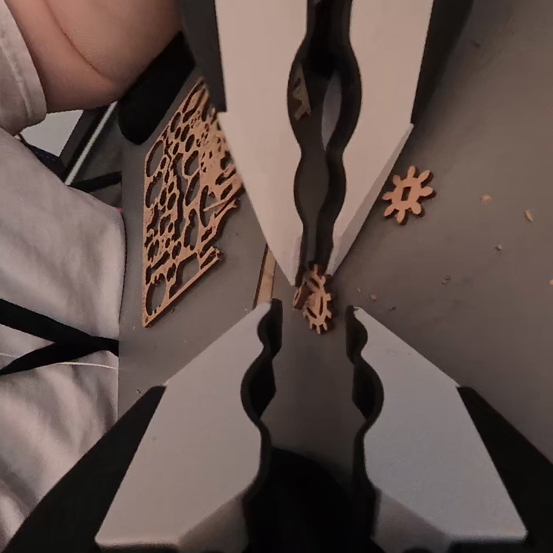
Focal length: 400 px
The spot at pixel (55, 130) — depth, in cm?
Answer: About 190 cm.
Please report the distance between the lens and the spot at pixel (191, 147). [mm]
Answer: About 322 mm.
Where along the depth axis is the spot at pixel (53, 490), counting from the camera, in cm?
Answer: About 7 cm.
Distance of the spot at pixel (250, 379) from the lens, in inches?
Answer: About 4 in.
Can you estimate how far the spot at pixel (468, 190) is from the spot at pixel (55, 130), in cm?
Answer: About 207 cm.
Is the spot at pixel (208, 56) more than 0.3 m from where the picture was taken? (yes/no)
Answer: No.
